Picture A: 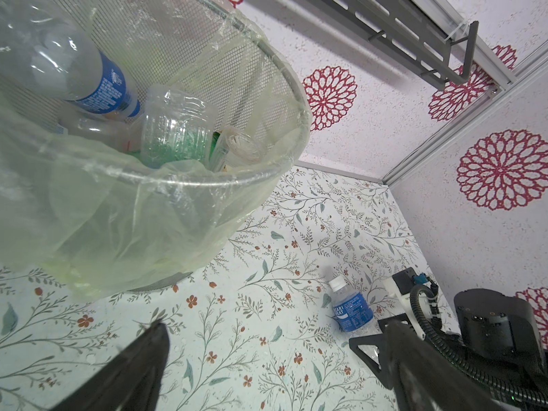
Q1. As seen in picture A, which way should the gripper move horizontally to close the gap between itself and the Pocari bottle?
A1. left

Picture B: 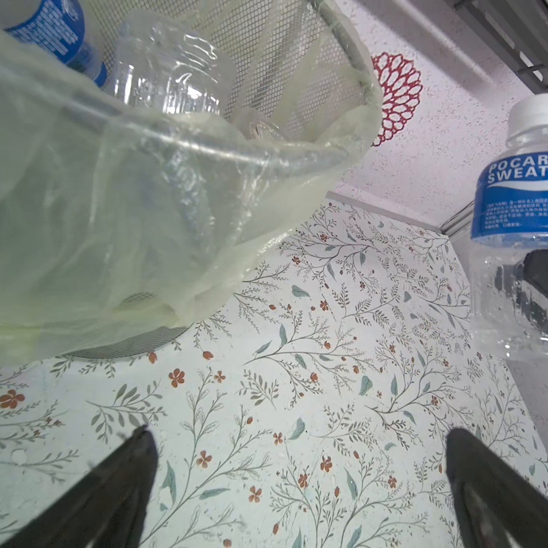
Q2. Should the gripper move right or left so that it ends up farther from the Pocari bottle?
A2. left

